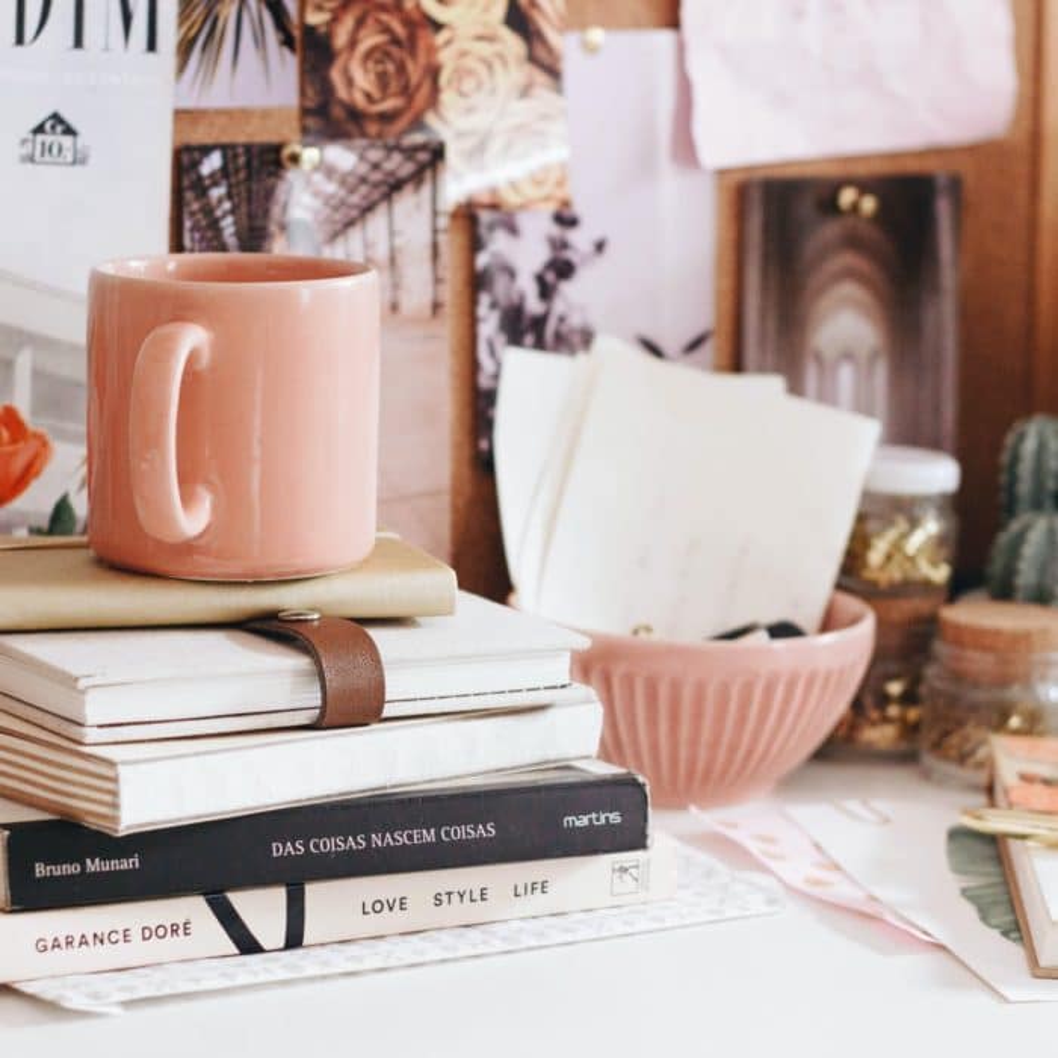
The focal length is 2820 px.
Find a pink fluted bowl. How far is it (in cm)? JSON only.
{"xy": [724, 703], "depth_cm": 100.5}
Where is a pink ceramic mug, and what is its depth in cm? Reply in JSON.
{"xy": [233, 414], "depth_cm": 87.5}
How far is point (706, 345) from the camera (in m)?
1.133
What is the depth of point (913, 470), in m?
1.084
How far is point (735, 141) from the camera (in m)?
1.118
